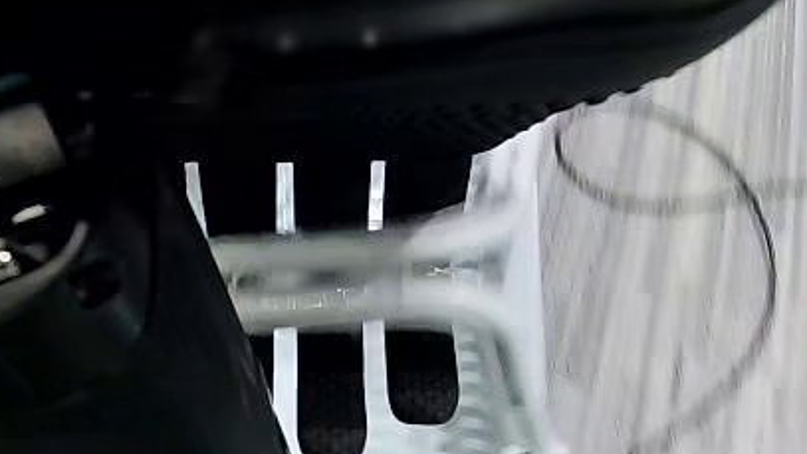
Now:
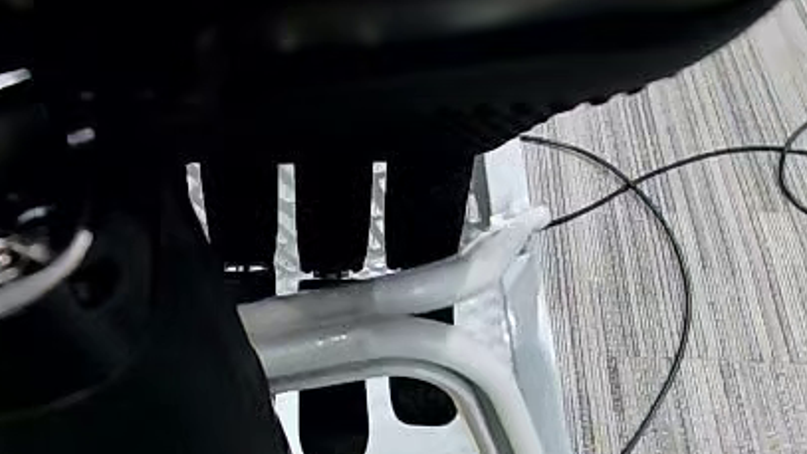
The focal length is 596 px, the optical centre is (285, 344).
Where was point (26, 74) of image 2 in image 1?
on the gripper
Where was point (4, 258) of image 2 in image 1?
on the gripper
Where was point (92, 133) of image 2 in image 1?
on the gripper
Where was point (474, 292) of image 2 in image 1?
moved
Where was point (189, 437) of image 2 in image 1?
on the gripper
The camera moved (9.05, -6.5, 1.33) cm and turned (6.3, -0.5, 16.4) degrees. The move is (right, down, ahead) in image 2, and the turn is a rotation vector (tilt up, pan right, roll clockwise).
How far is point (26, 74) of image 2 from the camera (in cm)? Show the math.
Same point in image 1: it moves with the camera, so can't triangulate
Depth by eye ≈ 4.9 cm
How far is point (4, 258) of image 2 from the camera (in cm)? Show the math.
Same point in image 1: it moves with the camera, so can't triangulate
Depth by eye ≈ 5.2 cm
